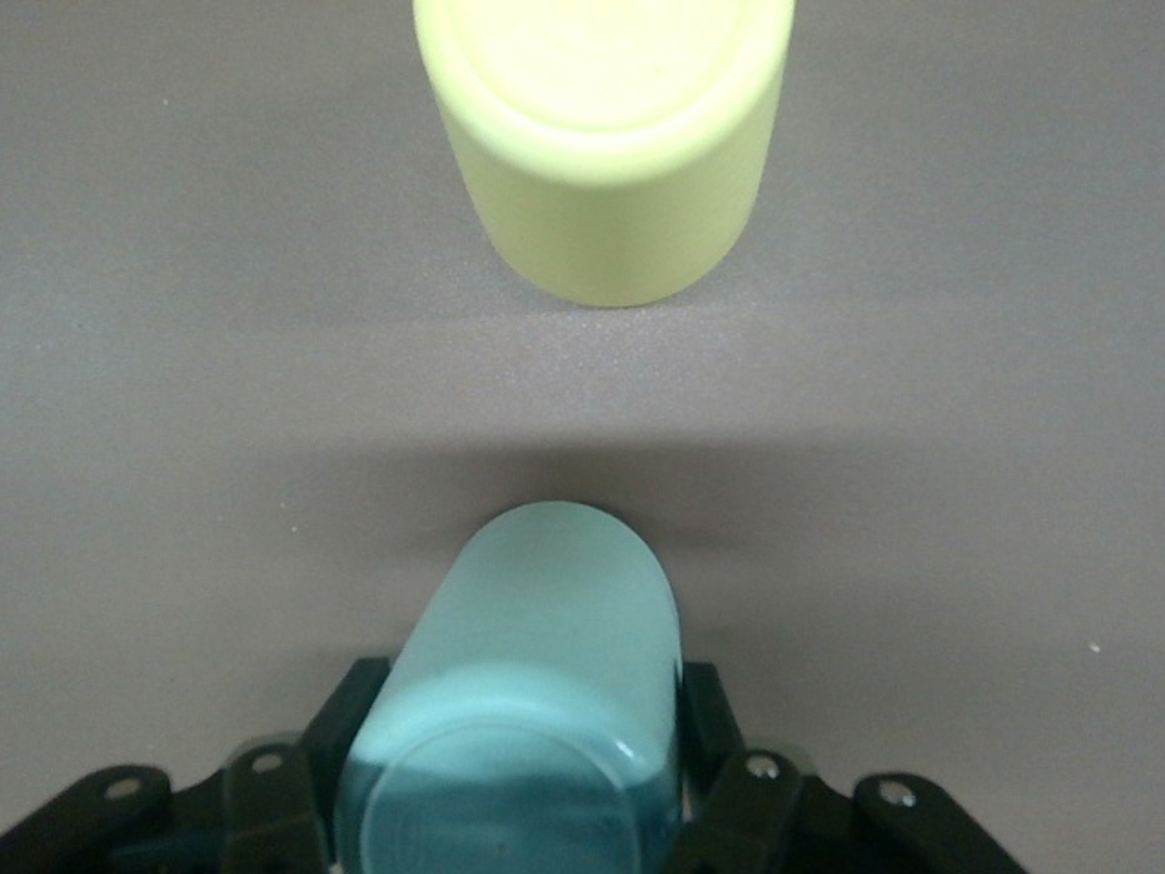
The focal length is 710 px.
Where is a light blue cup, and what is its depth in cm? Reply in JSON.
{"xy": [516, 751], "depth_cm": 11.0}
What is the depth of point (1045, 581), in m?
0.18
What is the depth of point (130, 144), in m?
0.19
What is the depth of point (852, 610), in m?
0.19
